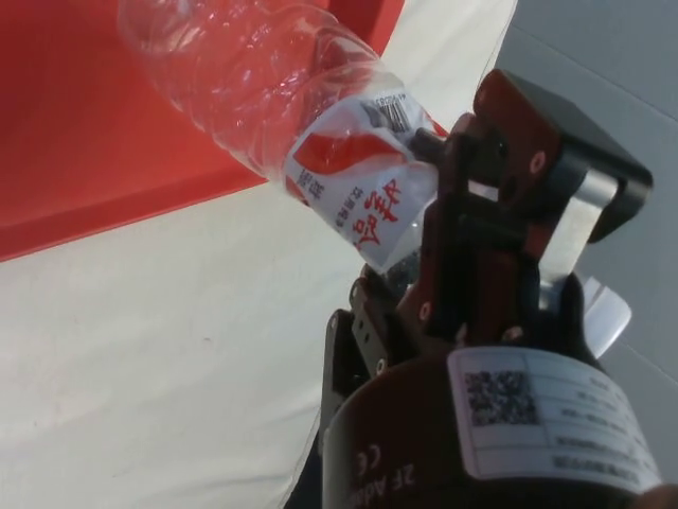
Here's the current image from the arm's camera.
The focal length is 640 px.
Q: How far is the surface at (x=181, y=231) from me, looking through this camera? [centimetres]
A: 42.7 cm
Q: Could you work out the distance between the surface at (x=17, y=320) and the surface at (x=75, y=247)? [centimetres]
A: 5.4 cm
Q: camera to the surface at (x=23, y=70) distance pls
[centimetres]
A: 27.6 cm
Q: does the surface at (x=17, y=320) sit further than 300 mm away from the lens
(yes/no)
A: yes
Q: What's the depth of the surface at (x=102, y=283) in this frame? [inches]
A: 15.8 in
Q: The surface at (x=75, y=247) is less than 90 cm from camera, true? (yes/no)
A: yes
